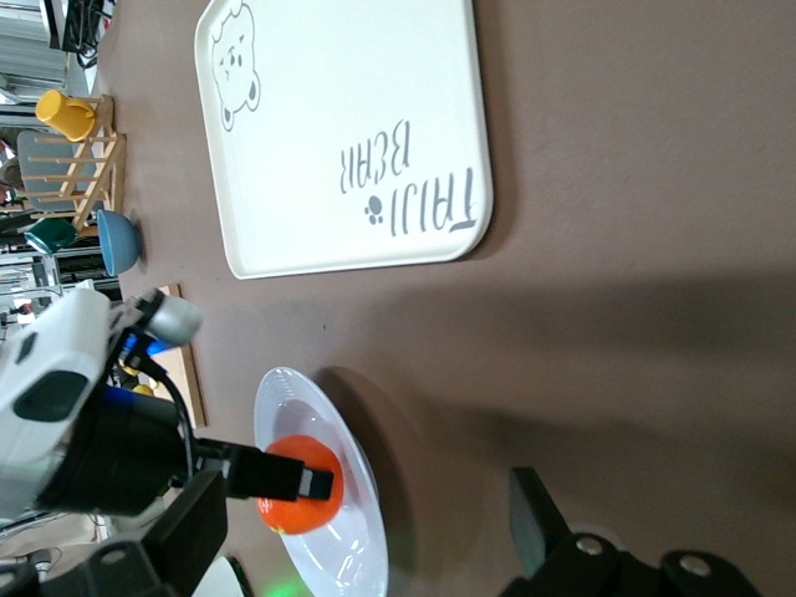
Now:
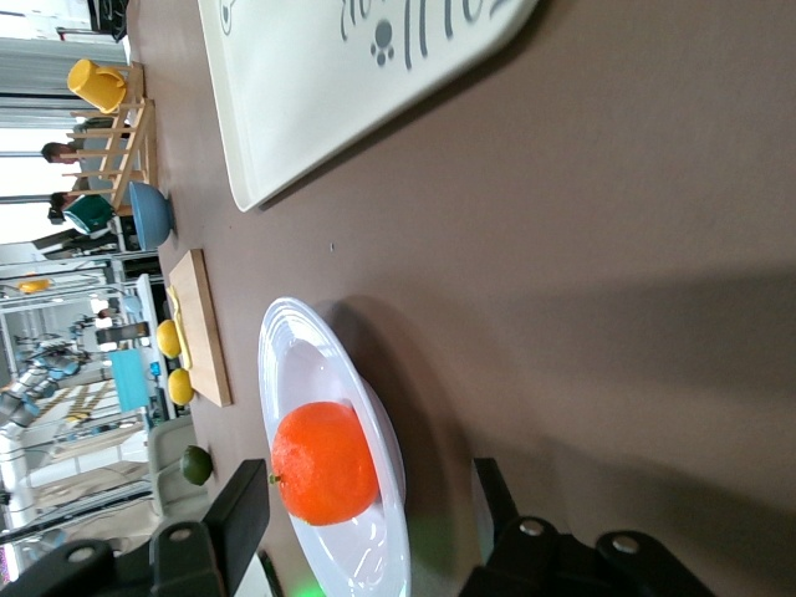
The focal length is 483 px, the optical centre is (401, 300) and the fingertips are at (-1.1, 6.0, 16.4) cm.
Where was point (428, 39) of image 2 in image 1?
[408, 224]
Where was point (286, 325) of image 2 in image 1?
[285, 387]
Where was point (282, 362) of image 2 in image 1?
[277, 410]
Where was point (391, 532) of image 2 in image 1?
[371, 543]
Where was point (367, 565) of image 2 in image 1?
[349, 568]
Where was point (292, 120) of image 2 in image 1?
[292, 225]
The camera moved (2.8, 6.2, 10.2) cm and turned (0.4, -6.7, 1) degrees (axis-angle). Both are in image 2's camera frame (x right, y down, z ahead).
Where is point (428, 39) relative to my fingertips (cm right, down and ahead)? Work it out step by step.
Match in image 1: (408, 224)
Lens distortion: small
Corrected for the turn = (408, 224) rotated by (-0.4, 6.7, -1) degrees = (463, 226)
Parallax in y = 226 - 39 = 187 px
Pixels from centre = 226 - 300 = -74 px
Depth = (focal length * move down - pixels from centre * move ahead) / parallax = (483 * 6.2 - (-74) * 10.2) / 187 = (2994.6 - (-754.8)) / 187 = 3749.4 / 187 = 20.1 cm
Right of the camera = (x - centre x) * depth / focal length = (428 - 401) * 20.1 / 483 = 1.1 cm
Down from the camera = (y - centre y) * depth / focal length = (39 - 300) * 20.1 / 483 = -10.9 cm
Offset = (right, down, depth) - fingertips = (1.1, -10.9, 20.1) - (-1.1, 6.0, 16.4) = (2.2, -16.9, 3.7) cm
Between the fingers? no
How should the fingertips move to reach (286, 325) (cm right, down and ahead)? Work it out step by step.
Match in image 1: (285, 387)
Lens distortion: small
Corrected for the turn = (285, 387) rotated by (-0.4, 6.7, -1) degrees = (345, 390)
Parallax in y = 390 - 325 = 65 px
Pixels from centre = 390 - 300 = 90 px
Depth = (focal length * move down - pixels from centre * move ahead) / parallax = (483 * 6.2 - 90 * 10.2) / 65 = (2994.6 - 918) / 65 = 2076.6 / 65 = 31.9 cm
Right of the camera = (x - centre x) * depth / focal length = (286 - 401) * 31.9 / 483 = -7.6 cm
Down from the camera = (y - centre y) * depth / focal length = (325 - 300) * 31.9 / 483 = 1.7 cm
Offset = (right, down, depth) - fingertips = (-7.6, 1.7, 31.9) - (-1.1, 6.0, 16.4) = (-6.5, -4.3, 15.5) cm
Between the fingers? no
